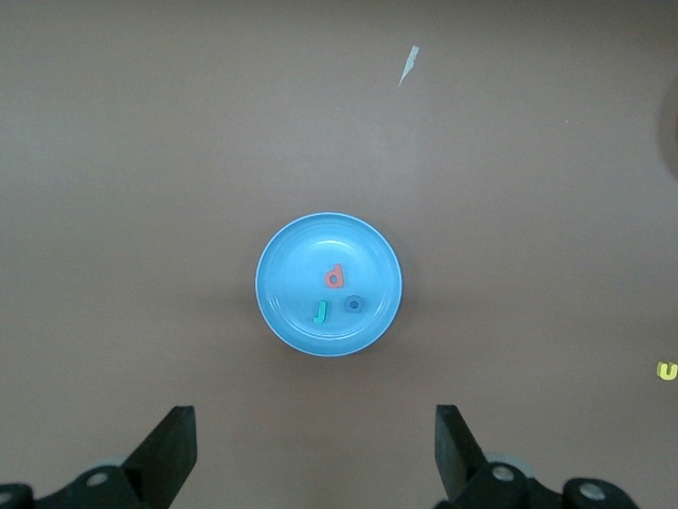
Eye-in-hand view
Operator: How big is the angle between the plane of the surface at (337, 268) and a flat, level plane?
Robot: 3°
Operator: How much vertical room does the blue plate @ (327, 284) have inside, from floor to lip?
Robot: 20mm
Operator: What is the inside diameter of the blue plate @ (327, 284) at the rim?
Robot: 186mm
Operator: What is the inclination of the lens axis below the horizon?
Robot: 84°
